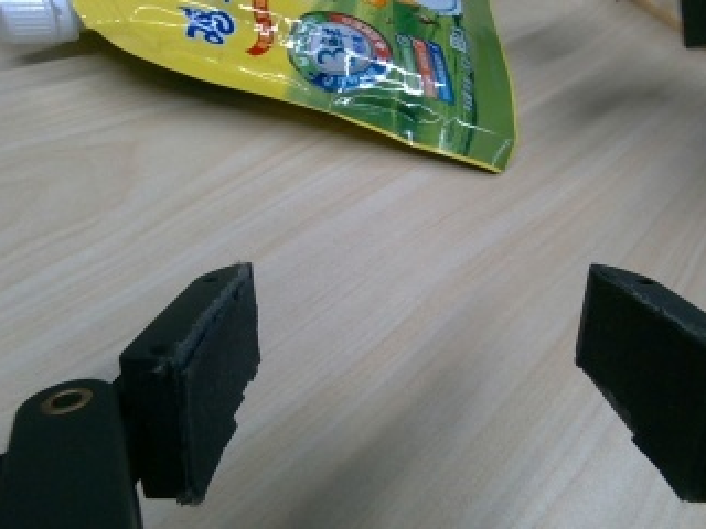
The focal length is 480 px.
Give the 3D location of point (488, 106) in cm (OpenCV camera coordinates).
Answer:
(5.7, -6.7, 19.9)

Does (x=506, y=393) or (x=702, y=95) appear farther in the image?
(x=702, y=95)

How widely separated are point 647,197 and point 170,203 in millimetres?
201

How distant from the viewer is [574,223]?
0.629ft

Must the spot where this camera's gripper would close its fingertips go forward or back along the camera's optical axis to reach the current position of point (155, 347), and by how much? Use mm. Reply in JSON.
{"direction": "back", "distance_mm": 44}

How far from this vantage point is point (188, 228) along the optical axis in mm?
158

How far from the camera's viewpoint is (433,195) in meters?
0.186

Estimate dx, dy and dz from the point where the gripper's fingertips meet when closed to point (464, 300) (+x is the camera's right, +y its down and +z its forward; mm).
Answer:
(22, 5, 48)

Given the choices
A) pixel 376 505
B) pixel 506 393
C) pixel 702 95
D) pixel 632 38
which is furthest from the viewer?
pixel 632 38

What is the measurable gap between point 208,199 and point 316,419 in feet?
0.272

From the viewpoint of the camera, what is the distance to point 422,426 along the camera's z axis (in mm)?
134

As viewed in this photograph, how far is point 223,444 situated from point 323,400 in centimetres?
5.7

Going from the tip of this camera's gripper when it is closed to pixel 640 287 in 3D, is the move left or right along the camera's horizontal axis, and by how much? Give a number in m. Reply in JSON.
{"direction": "right", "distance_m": 0.036}

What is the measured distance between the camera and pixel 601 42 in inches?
11.28

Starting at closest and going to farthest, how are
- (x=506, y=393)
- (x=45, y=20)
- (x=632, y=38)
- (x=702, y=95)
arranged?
(x=506, y=393)
(x=45, y=20)
(x=702, y=95)
(x=632, y=38)

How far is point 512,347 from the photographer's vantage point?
0.505 ft

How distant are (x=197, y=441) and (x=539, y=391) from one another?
0.113 meters

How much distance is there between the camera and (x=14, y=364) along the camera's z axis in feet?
0.411

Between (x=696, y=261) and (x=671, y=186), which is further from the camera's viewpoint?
(x=671, y=186)

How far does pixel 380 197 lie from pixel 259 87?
0.061 metres

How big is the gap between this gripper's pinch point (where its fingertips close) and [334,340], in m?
0.041

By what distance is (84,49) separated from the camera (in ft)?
0.640

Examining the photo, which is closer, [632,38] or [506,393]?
[506,393]

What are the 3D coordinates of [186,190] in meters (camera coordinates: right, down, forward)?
(-0.056, -0.025, 0.166)

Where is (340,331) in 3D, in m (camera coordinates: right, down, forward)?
(-0.004, 0.020, 0.147)

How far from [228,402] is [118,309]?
0.244ft

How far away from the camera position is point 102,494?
50 millimetres
